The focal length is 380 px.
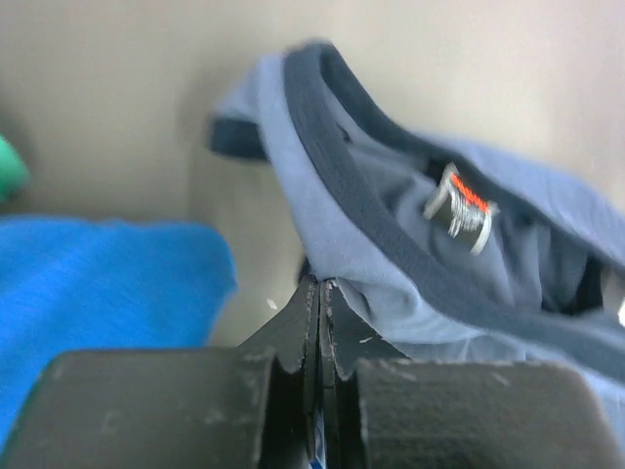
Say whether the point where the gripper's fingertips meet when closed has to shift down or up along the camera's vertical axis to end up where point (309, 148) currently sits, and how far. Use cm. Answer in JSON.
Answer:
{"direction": "up", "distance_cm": 5.7}

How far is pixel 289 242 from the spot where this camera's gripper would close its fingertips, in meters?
0.081

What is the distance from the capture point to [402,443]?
0.096 ft

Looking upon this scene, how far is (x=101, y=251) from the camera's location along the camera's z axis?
0.122 metres

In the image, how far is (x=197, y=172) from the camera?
21.1cm

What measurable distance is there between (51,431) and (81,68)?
216 mm

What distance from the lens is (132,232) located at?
13.5 centimetres

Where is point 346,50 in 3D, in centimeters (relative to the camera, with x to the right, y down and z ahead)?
(1.8, -11.3, 23.3)

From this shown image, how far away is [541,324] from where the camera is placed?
196 millimetres

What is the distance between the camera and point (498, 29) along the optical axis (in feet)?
0.864

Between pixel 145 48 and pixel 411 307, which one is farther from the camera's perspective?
pixel 145 48

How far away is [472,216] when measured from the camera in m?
0.228

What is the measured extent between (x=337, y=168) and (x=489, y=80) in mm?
169

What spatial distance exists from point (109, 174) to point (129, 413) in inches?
7.77

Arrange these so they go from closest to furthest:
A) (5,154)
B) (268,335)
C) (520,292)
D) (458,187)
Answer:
(268,335)
(5,154)
(458,187)
(520,292)

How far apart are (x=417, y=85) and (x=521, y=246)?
127 mm

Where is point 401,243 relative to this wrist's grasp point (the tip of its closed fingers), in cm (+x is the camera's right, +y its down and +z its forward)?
(3.5, -1.5, 1.4)

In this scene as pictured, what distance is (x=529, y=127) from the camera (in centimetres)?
27.3

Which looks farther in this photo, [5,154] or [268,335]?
[5,154]

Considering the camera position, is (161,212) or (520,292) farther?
(520,292)

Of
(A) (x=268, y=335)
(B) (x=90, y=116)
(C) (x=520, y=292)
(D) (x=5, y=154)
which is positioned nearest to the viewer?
(A) (x=268, y=335)

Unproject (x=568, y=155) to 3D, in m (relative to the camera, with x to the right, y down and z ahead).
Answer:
(0.189, -0.060, 0.285)

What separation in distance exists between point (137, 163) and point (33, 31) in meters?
0.078

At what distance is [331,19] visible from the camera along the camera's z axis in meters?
0.230

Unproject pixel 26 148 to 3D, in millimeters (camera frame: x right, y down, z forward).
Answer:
(-145, -43, 187)

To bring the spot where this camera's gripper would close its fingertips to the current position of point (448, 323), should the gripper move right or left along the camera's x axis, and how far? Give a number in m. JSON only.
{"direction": "right", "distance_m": 0.059}

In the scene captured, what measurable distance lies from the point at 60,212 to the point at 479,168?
23.6 cm
